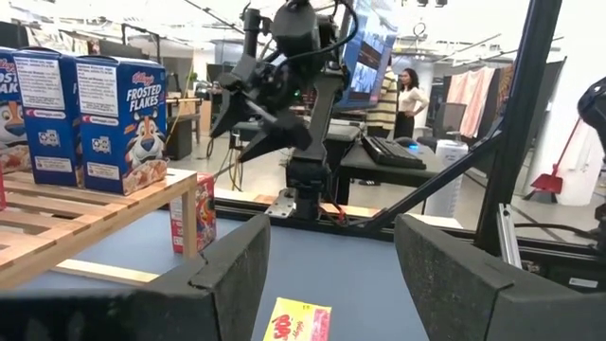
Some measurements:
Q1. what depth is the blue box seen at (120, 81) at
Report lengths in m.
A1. Roughly 0.263 m.

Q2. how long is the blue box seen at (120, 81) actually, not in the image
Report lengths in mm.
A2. I'd guess 121 mm.

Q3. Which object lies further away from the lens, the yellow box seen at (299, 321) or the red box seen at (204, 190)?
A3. The red box is more distant.

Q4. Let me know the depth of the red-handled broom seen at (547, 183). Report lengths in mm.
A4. Close to 3579 mm.

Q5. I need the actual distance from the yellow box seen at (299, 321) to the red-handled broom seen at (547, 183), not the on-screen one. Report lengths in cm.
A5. Estimated: 442.3 cm.

